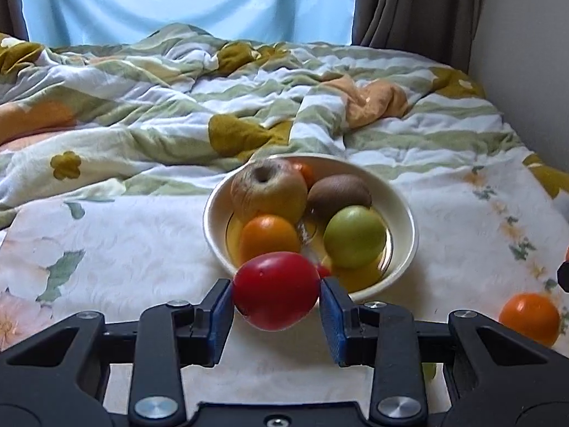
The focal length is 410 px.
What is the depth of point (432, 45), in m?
1.420
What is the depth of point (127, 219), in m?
0.410
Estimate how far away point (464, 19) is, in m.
1.278
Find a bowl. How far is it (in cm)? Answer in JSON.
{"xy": [389, 204], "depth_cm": 40.8}
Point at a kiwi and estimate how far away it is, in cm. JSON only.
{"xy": [340, 191], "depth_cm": 38.8}
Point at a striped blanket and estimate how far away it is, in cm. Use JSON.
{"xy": [15, 124], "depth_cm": 78.9}
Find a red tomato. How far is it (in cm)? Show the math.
Location: (275, 288)
Endpoints: (239, 312), (313, 265)
Size in the image = √((313 − 239)² + (312 − 265)²) = 88 px
Physical size ≈ 3.1 cm
Distance from the camera = focal length × physical size ÷ size in the image = 410 × 3.1 ÷ 88 = 14.4 cm
